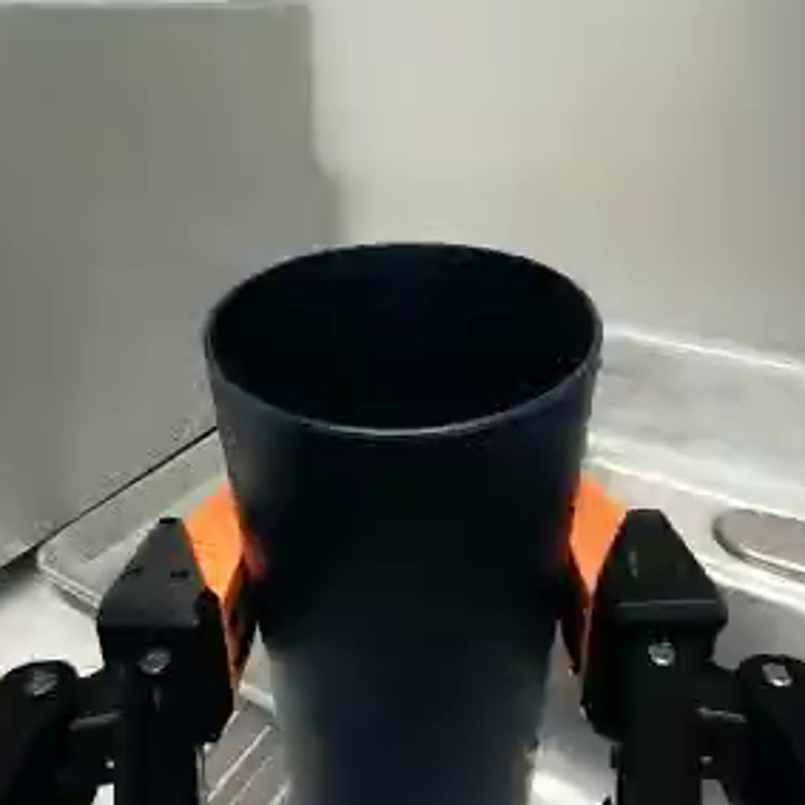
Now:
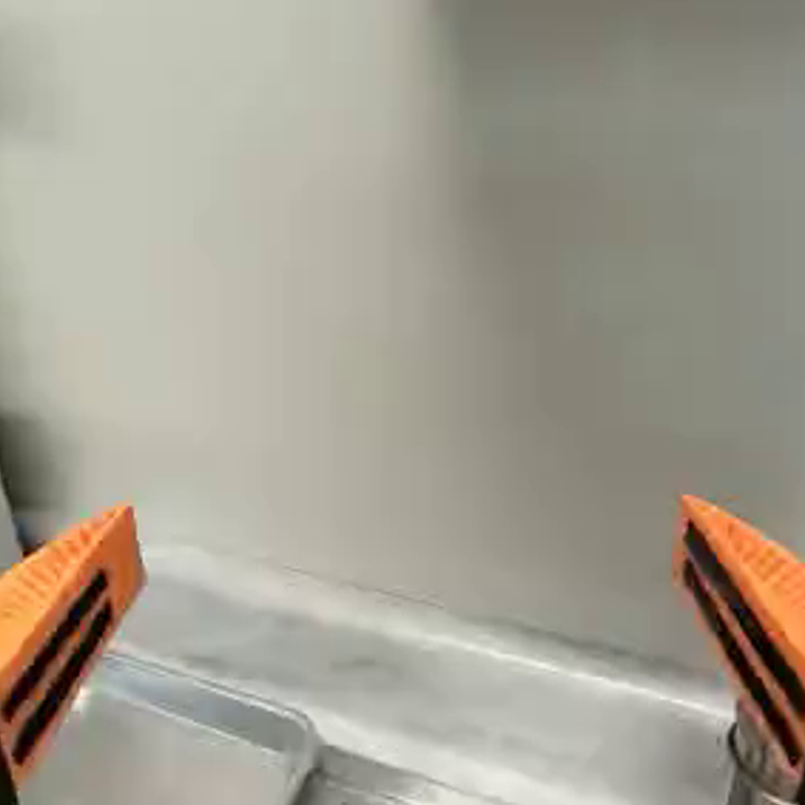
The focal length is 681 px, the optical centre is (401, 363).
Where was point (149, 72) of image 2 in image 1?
out of view
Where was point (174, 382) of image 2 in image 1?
[467, 124]
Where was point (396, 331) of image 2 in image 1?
[689, 53]
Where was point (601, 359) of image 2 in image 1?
out of view
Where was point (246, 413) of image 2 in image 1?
[529, 149]
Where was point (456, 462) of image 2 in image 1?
[725, 178]
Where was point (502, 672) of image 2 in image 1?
[742, 372]
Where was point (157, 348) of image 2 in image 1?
[457, 93]
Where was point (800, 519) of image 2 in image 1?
out of view
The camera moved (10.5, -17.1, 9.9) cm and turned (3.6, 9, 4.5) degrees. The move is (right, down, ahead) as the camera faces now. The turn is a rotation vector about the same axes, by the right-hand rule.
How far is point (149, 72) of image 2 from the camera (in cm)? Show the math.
Same point in image 1: out of view, so can't triangulate
Depth ≈ 38.5 cm
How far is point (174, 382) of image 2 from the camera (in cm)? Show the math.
Same point in image 1: (467, 124)
Lens distortion: small
Without the rotation = (467, 124) rotated by (-3.6, -9, -4.5) degrees = (343, 171)
Parallax in y = 171 − 382 = -211 px
Pixels from centre = 171 − 363 = -192 px
Depth = (focal length × move down − pixels from centre × move ahead) ÷ parallax = (681 × (-17.1) − (-192) × 9.9) ÷ (-211) = (-11645.1 − (-1900.8)) ÷ (-211) = -9744.3 ÷ (-211) = 46.2 cm
